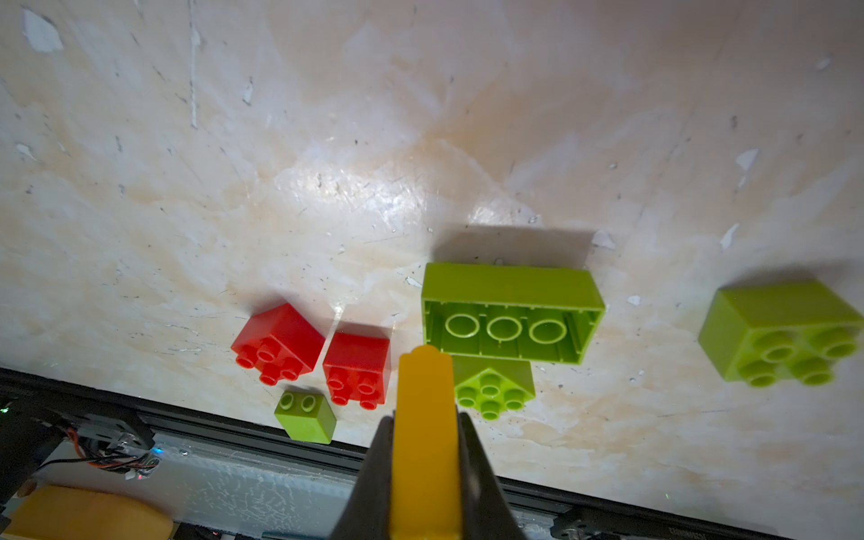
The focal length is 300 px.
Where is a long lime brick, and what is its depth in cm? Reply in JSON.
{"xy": [510, 313], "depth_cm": 11.4}
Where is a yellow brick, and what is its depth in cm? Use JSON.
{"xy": [423, 449], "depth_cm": 7.2}
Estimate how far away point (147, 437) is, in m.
0.294
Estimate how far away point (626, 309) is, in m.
0.133
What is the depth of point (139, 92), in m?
0.103
